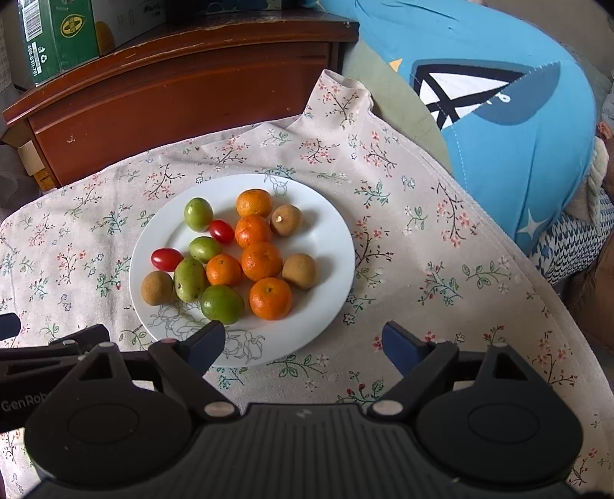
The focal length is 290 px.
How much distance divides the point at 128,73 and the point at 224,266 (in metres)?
0.273

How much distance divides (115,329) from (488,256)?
1.034 feet

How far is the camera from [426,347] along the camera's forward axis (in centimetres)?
9.2

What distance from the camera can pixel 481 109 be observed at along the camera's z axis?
5.93 inches

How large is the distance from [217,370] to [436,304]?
0.191m

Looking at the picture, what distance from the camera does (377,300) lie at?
22.9 centimetres

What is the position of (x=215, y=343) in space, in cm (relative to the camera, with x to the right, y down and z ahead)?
(-3.8, 3.6, 11.5)

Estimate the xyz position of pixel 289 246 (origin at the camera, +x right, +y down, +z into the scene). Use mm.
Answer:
(-12, -11, 260)

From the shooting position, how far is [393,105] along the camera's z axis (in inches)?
10.00

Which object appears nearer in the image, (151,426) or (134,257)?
(151,426)

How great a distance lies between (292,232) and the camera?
25.6cm

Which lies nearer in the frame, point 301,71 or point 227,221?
point 227,221

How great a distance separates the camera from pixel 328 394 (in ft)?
0.620

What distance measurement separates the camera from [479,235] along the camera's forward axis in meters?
0.187

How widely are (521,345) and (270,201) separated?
0.852ft

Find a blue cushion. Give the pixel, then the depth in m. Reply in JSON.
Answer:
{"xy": [499, 95], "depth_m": 0.132}

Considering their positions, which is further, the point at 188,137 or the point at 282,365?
the point at 188,137

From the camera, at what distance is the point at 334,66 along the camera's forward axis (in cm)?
32.4
